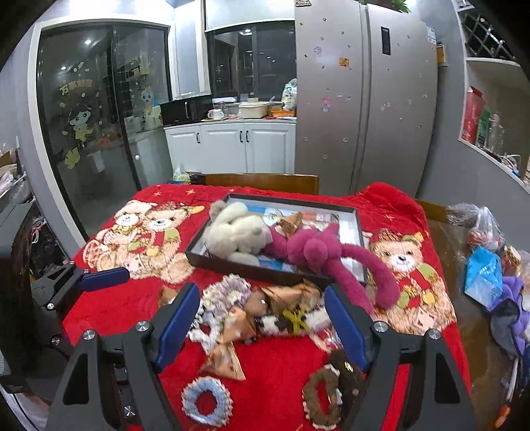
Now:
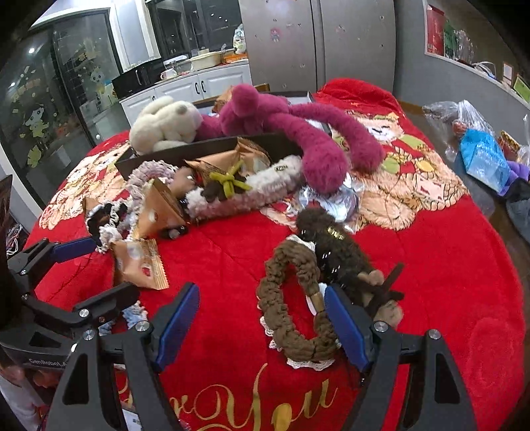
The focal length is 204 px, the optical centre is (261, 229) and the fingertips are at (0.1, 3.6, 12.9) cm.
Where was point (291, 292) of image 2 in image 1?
[321, 393]
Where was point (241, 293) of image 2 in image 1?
[293, 390]
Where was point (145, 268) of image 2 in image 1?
[231, 367]
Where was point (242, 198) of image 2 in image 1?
[302, 331]
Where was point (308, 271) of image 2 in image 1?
[333, 385]
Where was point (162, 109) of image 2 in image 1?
[238, 222]
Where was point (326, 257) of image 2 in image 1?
[344, 379]
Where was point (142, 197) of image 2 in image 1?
[230, 316]
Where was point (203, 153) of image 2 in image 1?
[273, 281]
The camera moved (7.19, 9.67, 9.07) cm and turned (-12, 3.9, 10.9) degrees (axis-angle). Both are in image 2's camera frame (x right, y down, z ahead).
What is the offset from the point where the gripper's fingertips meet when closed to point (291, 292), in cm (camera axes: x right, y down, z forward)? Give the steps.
In image 1: (321, 393)
Lens distortion: too large to triangulate
Estimated depth ≈ 13.6 cm
Right of the camera ≈ 2.1 cm
Down from the camera ≈ 4.4 cm
Offset = (right, down, depth) - fingertips = (2.1, 4.4, 13.6) - (0.1, 3.6, 12.9) = (2.0, 0.8, 0.7) cm
Between the fingers? yes
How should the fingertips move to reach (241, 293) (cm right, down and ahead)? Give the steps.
In image 1: (293, 390)
Lens distortion: too large to triangulate
Estimated depth ≈ 14.0 cm
Right of the camera ≈ -1.4 cm
Down from the camera ≈ 4.6 cm
Offset = (right, down, depth) - fingertips = (-1.4, 4.6, 14.0) - (0.1, 3.6, 12.9) = (-1.5, 1.0, 1.1) cm
Between the fingers? maybe
